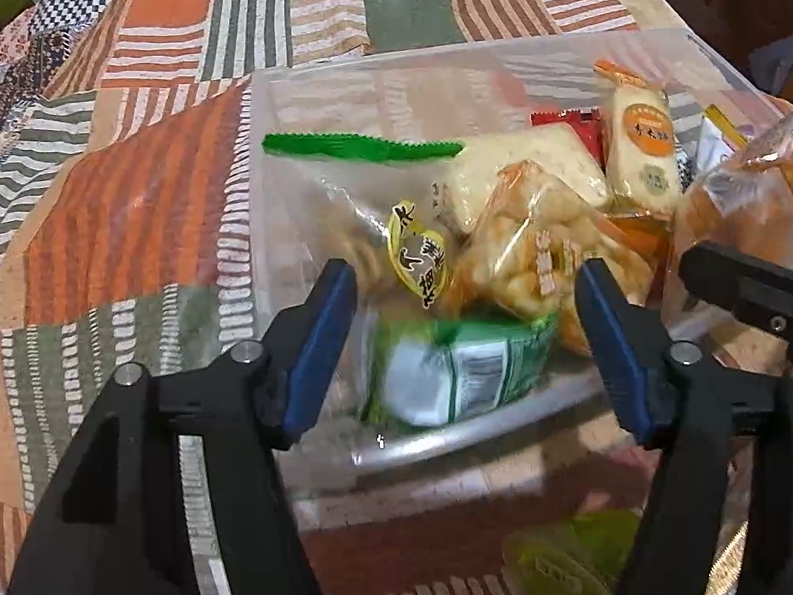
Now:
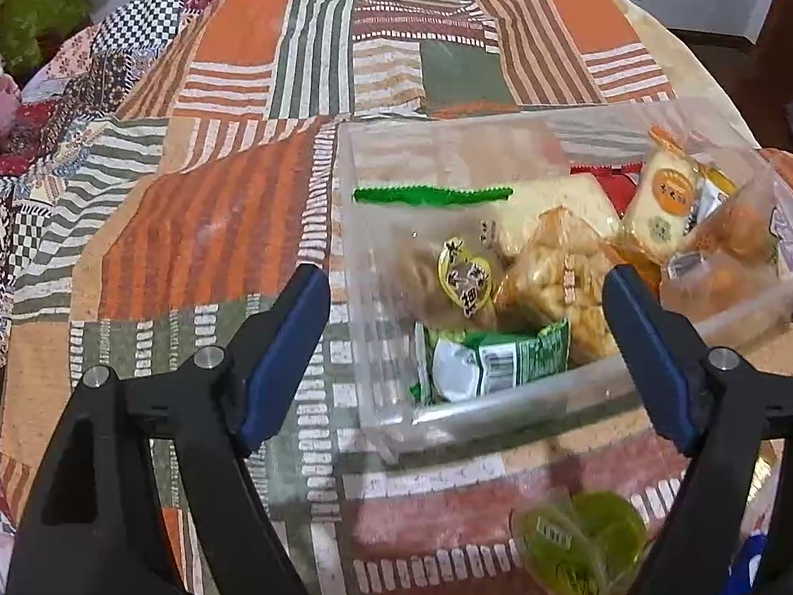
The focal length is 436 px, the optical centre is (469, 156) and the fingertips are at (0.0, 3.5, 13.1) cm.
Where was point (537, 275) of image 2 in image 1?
[500, 262]
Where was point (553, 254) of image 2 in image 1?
[519, 230]
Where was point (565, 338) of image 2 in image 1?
[553, 335]
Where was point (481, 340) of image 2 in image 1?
[454, 337]
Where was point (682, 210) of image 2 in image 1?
[668, 149]
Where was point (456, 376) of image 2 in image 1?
[419, 391]
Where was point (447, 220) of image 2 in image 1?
[387, 180]
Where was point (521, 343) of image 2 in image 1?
[514, 339]
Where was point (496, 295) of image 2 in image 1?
[450, 284]
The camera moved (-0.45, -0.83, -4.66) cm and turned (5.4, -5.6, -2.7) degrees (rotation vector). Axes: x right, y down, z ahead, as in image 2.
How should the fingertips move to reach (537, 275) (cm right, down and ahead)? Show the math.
Match in image 1: (500, 262)
Lens distortion: too large to triangulate
Estimated depth ≈ 17.4 cm
Right of the camera ≈ 2.8 cm
Down from the camera ≈ 4.9 cm
Offset = (right, down, depth) - fingertips = (2.8, 4.9, 17.4) - (0.0, 3.5, 13.1) = (2.8, 1.4, 4.3) cm
If I closed now, would that point be between the fingertips? no
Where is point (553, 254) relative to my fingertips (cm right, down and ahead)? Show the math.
Match in image 1: (519, 230)
Lens distortion: too large to triangulate
Estimated depth ≈ 18.3 cm
Right of the camera = (x - centre x) × depth / focal length = (553 - 469) × 18.3 / 436 = 3.5 cm
Down from the camera = (y - centre y) × depth / focal length = (254 - 156) × 18.3 / 436 = 4.1 cm
Offset = (right, down, depth) - fingertips = (3.5, 4.1, 18.3) - (0.0, 3.5, 13.1) = (3.5, 0.6, 5.2) cm
If I closed now, would that point be between the fingertips? no
